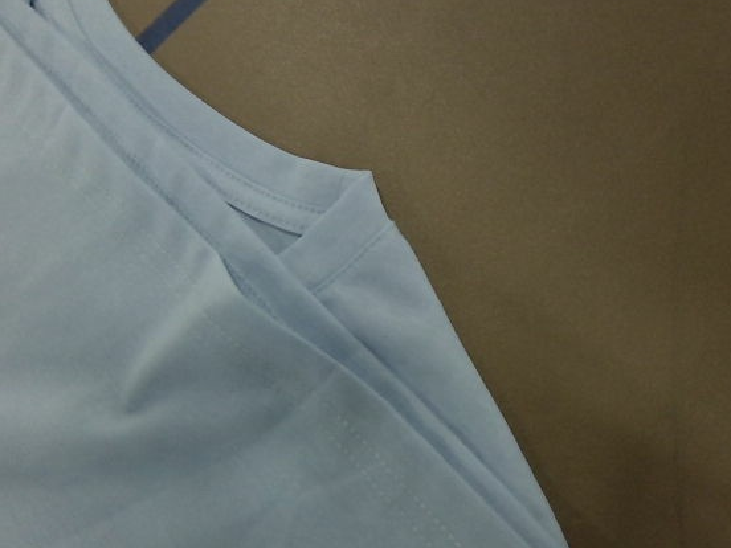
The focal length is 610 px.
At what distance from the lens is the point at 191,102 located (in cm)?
22.3

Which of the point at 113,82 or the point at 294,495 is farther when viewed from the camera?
the point at 113,82

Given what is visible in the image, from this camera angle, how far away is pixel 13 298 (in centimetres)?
22.0

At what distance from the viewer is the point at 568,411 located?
0.560ft

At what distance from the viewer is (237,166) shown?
0.697 feet

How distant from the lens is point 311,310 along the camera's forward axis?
0.631 ft

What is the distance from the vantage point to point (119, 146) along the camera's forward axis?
0.224 m

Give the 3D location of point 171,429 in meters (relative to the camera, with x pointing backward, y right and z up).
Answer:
(-0.195, -0.061, -0.049)

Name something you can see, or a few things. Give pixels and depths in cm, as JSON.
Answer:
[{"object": "neck folds", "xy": [273, 213], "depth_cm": 20.5}]

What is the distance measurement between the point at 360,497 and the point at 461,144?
0.112 meters

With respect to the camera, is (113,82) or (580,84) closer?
(580,84)

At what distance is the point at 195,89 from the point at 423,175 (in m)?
0.092

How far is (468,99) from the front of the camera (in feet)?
0.651

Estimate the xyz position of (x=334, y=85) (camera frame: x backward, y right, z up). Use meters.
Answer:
(-0.211, -0.011, 0.065)

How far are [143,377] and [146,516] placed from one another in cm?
4.3

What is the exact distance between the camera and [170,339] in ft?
0.662

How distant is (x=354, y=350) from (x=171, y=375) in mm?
61

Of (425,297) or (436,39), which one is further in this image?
(436,39)
